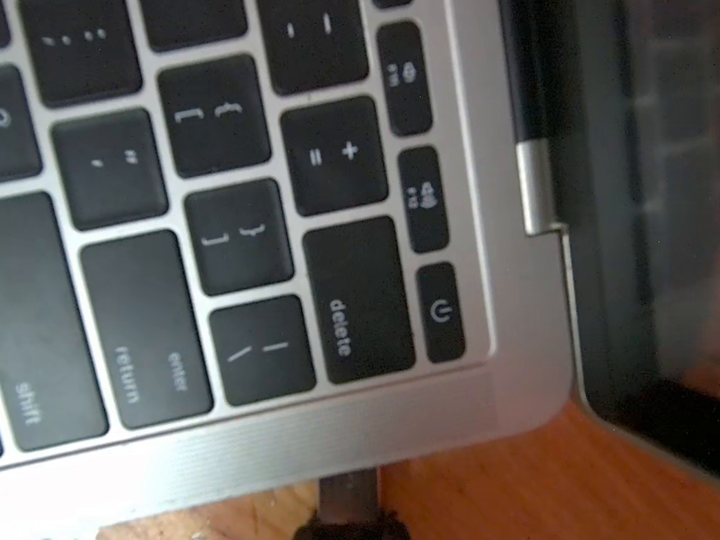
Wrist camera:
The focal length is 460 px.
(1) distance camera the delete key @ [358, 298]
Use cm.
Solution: That's 8.2 cm.
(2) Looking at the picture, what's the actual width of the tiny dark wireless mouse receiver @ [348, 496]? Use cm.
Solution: Probably around 1.2 cm.
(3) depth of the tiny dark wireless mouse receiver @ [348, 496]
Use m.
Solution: Around 0.091 m.
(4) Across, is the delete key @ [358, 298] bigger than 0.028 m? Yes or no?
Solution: no
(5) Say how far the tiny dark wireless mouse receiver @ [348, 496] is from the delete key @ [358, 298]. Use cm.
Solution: 3.8 cm
